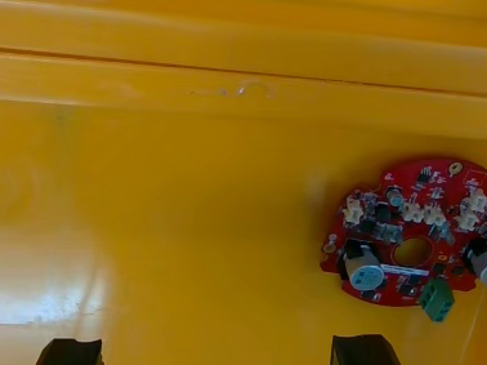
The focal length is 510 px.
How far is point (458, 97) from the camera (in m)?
0.16
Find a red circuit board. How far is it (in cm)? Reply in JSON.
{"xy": [461, 196], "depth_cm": 23.7}
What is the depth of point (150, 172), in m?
0.23
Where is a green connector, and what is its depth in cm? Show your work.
Position in the image: (436, 299)
Edge pixels: (423, 309), (451, 291)
Span in the image = √((451 - 423)² + (309 - 291)²) = 33 px
Physical span ≈ 1.7 cm
Distance = focal length · physical span / span in the image = 510 · 1.7 / 33 = 26.3 cm
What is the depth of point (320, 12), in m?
0.21
